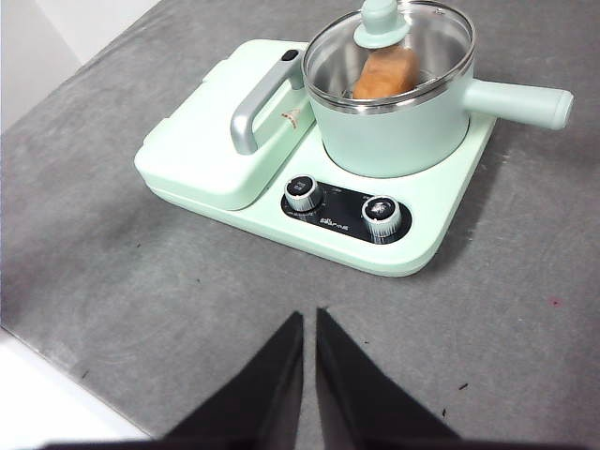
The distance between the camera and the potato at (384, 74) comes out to 377 mm.
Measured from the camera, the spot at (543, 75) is 518 mm away.
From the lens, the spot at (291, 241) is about 414 mm away.
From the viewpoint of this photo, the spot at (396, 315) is 383 mm away.
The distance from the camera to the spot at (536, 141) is 460 mm.
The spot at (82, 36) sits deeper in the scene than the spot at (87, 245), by 829 mm.
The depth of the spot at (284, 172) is 451 mm.
